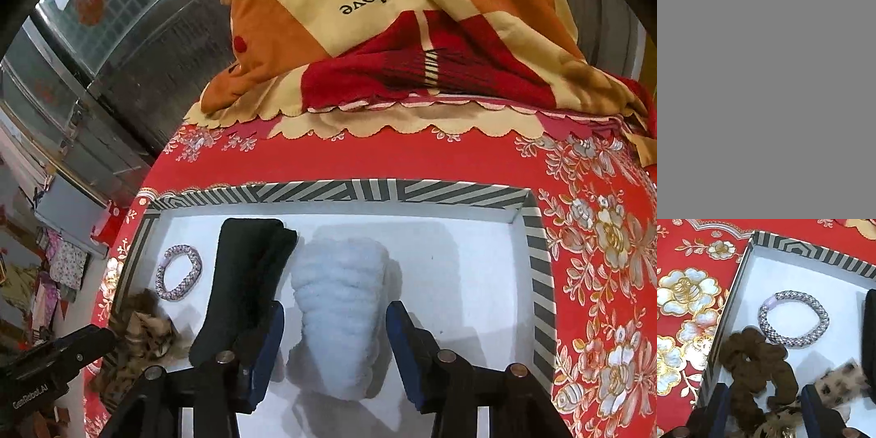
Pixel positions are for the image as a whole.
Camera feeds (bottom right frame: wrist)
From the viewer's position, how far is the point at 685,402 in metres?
0.17

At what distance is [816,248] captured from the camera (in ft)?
0.66

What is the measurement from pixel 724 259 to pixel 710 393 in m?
0.14

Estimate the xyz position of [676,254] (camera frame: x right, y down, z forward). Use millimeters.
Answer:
(-96, -80, 221)

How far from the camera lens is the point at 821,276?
22.8cm

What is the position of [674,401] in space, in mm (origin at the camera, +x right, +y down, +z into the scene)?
(-77, 60, 171)

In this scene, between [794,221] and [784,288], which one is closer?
[784,288]

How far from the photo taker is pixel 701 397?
0.473ft

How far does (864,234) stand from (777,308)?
176 mm

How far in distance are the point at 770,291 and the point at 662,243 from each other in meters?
0.13

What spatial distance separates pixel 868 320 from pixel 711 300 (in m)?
0.15

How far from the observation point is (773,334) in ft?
0.64

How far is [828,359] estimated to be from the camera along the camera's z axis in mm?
197

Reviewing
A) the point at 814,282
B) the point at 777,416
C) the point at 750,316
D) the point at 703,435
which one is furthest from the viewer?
the point at 814,282

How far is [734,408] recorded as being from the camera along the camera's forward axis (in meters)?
0.15

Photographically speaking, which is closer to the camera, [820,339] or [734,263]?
[820,339]

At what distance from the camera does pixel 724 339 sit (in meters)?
0.18
